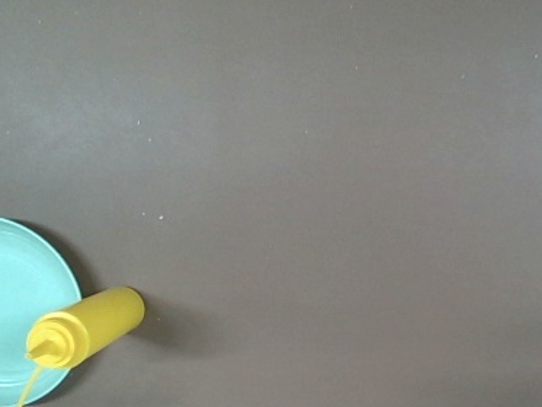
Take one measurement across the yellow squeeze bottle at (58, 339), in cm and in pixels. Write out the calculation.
Real size ~ 4.6 cm
Endpoints: (40, 317), (78, 363)
Apparent size = sqrt((78 - 40)**2 + (363 - 317)**2) = 60 px
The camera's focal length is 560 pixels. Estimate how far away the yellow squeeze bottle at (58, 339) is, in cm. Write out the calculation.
Distance = focal length * real size / apparent size = 560 * 4.6 / 60 = 42.9 cm
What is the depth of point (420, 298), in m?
0.57
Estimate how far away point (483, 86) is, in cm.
54.1
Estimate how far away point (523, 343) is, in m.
0.57
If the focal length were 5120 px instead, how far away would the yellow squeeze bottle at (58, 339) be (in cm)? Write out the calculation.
Distance = focal length * real size / apparent size = 5120 * 4.6 / 60 = 392.5 cm
